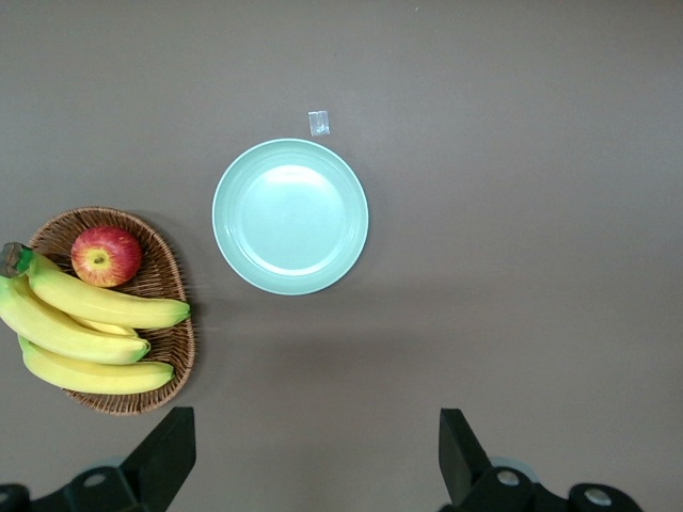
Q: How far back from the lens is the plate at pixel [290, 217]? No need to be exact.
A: 21 inches
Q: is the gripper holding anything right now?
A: No, the gripper jaws are open and empty.
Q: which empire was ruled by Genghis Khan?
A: Genghis Khan ruled the Mongol Empire.
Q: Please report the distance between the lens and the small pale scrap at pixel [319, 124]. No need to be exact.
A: 21 inches
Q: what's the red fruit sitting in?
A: The red apple is in the brown wicker basket, next to the bananas.
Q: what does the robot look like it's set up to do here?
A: It looks set up to move fruit between the basket and the plate, though nothing is being held yet.
